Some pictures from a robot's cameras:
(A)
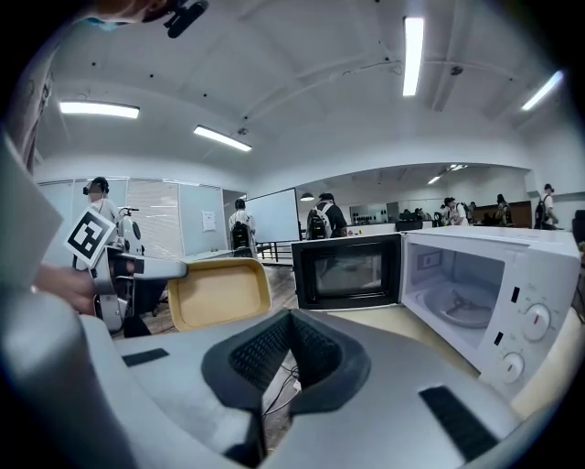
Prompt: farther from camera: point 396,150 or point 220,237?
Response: Farther: point 220,237

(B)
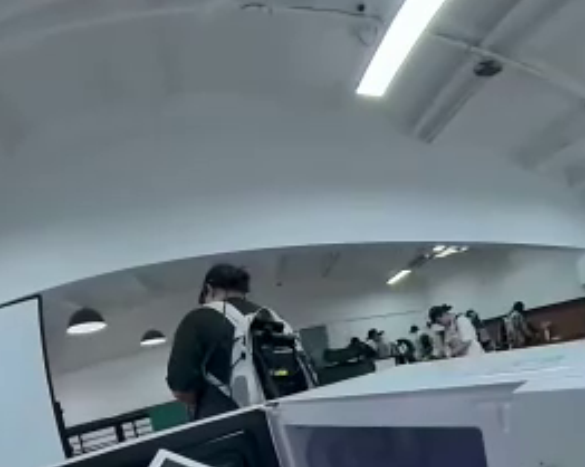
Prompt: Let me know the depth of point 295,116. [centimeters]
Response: The depth is 361 cm.

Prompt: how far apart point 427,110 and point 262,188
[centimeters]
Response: Looks like 174 cm.

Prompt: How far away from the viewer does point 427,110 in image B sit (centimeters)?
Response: I'd estimate 342 cm.

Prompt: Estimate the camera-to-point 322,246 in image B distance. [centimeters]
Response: I'd say 331 cm.

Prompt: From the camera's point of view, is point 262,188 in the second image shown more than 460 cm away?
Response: nope

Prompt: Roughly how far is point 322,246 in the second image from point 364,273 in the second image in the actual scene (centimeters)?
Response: approx 169 cm

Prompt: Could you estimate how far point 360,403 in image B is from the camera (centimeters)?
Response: Roughly 26 cm from the viewpoint.

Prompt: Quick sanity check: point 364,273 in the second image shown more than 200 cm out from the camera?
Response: yep

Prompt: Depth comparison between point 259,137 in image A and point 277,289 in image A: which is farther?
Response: Point 259,137 in image A.

